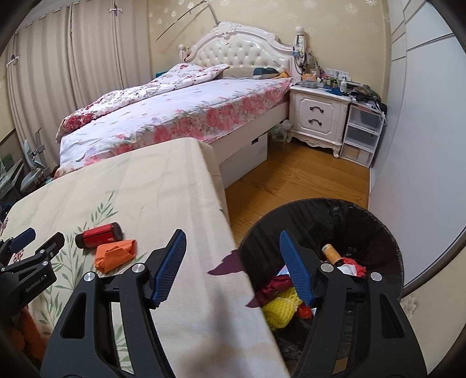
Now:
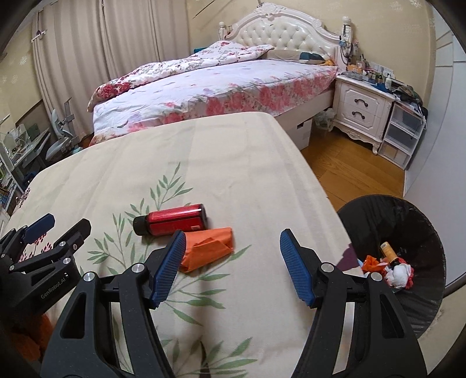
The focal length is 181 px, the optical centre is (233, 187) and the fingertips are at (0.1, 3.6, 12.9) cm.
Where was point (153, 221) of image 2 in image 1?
[85, 236]
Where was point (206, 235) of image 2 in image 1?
[115, 244]
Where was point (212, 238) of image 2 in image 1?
[118, 246]
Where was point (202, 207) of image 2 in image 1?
[115, 225]
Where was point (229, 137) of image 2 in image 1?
[152, 166]
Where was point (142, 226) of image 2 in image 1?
[80, 241]
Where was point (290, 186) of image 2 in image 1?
[187, 203]
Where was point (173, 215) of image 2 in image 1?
[96, 231]
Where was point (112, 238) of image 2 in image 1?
[65, 252]
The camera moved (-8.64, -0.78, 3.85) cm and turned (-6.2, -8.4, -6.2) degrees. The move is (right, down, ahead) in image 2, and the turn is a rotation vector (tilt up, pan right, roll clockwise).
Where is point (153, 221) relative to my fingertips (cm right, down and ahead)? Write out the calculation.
Match in image 1: (85, 236)
Lens distortion: too large to triangulate
Depth ~ 14.7 cm
Right of the camera ~ -7.1 cm
Down from the camera ~ 3.0 cm
From the fingertips = (right, down, depth) - fingertips = (-7.1, 3.0, 14.7) - (0.1, 3.6, 12.9) = (-7.2, -0.6, 1.8) cm
Between the fingers? no
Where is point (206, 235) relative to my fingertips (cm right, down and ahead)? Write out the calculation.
Match in image 1: (115, 244)
Lens distortion: too large to triangulate
Depth ~ 14.2 cm
Right of the camera ~ -2.2 cm
Down from the camera ~ 3.9 cm
From the fingertips = (right, down, depth) - fingertips = (-2.2, 3.9, 14.2) - (0.1, 3.6, 12.9) = (-2.3, 0.3, 1.3) cm
Between the fingers? maybe
